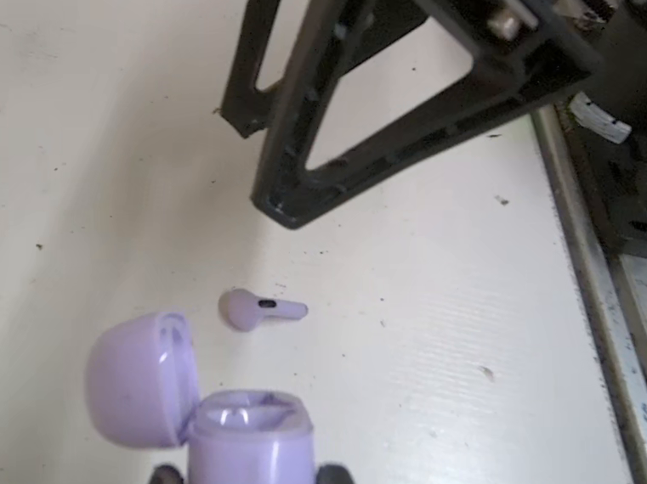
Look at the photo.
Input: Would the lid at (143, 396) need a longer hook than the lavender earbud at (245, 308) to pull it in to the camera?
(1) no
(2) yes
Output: 1
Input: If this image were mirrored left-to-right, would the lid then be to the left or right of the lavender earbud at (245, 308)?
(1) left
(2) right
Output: 2
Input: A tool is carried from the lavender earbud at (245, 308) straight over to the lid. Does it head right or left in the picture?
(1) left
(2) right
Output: 1
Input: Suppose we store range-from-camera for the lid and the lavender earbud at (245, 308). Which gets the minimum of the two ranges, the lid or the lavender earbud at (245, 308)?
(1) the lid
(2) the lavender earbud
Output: 1
